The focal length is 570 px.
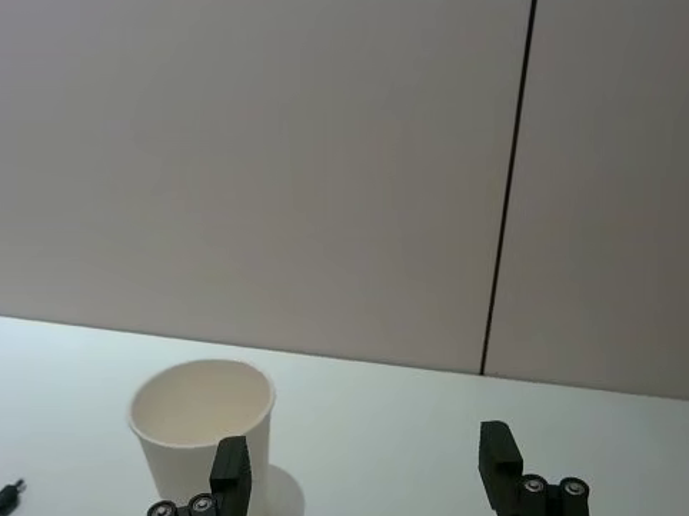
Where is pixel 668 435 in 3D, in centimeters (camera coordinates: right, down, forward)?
(28.5, 15.6, 48.1)

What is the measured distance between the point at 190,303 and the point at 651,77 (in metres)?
0.470

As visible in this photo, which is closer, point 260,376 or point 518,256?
point 260,376

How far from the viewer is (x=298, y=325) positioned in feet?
1.903

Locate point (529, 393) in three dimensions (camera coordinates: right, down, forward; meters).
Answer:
(0.177, 0.130, 0.531)

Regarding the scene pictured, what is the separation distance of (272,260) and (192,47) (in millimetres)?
204

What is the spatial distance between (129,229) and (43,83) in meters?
0.156

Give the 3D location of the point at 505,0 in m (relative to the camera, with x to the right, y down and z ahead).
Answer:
(0.118, -0.188, 0.416)

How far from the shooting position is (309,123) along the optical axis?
491mm

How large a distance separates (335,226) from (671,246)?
0.286 meters

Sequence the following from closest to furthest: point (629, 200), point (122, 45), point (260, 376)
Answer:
point (260, 376) → point (629, 200) → point (122, 45)

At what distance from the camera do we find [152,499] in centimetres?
42.6

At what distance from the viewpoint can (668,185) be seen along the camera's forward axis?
43.8cm

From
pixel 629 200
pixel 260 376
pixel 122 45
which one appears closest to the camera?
pixel 260 376

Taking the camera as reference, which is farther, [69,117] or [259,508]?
[69,117]

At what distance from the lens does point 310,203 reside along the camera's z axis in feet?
1.709

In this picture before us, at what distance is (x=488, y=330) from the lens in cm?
53.2

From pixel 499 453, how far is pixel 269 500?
320 mm

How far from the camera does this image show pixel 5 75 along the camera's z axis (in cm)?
54.3

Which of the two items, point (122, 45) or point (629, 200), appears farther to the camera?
point (122, 45)

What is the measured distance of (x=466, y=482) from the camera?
44.1 centimetres

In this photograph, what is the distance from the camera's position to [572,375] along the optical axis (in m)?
0.525

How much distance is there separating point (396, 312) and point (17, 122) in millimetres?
418
